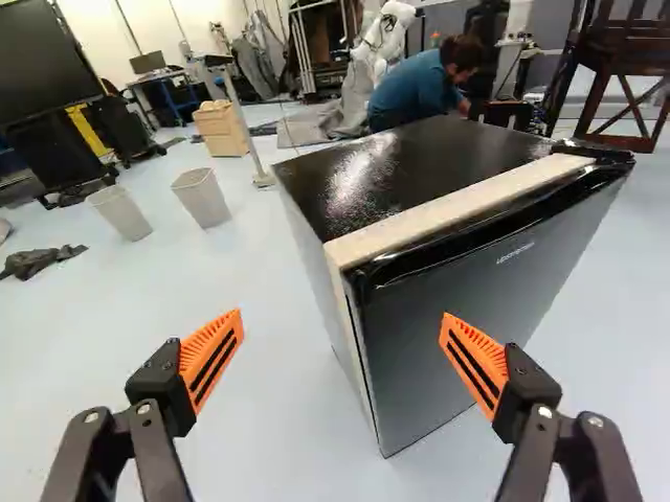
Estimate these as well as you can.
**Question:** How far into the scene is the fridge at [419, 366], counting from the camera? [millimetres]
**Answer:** 429 mm

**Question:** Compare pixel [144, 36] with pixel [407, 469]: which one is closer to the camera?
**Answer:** Pixel [407, 469]

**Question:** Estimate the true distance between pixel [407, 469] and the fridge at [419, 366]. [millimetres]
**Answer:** 511 mm

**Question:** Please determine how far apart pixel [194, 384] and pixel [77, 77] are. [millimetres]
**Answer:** 3854 mm

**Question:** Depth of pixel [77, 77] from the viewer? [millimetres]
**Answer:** 2304 mm

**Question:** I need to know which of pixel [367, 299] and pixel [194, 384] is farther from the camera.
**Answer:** Pixel [367, 299]

